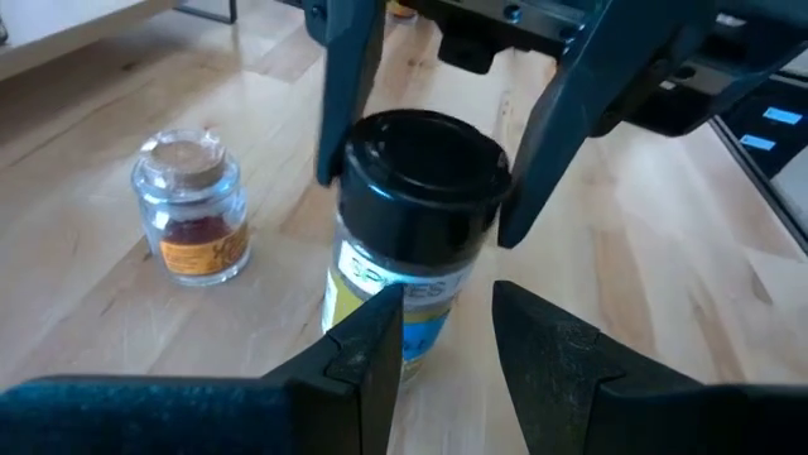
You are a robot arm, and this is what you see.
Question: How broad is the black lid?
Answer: approx. 0.041 metres

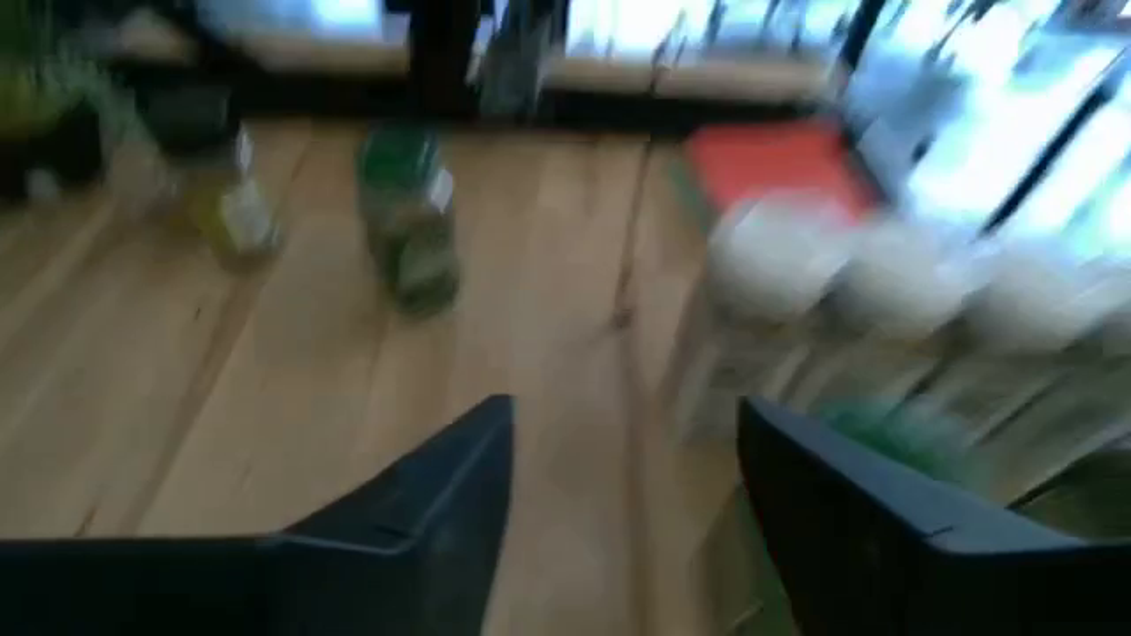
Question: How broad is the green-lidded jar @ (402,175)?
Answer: approx. 0.046 metres

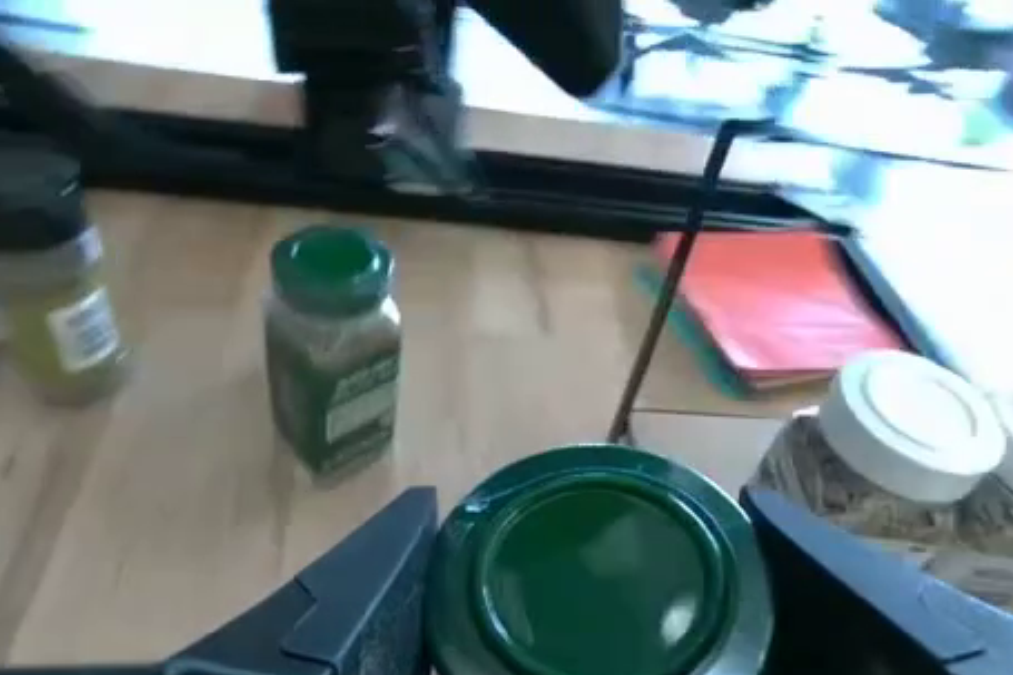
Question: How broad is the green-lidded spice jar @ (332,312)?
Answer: approx. 0.052 metres

